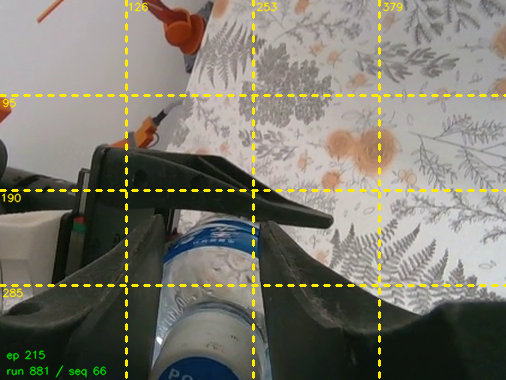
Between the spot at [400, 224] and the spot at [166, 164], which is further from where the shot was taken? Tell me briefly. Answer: Probably the spot at [400, 224].
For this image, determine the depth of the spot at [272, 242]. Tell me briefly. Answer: The depth is 12.0 centimeters.
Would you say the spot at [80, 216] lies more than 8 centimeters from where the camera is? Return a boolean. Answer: True
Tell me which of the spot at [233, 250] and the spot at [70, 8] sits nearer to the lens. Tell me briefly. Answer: the spot at [233, 250]
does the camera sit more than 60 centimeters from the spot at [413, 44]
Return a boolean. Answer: False
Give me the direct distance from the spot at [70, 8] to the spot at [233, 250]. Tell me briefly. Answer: 59.3 centimeters or so.
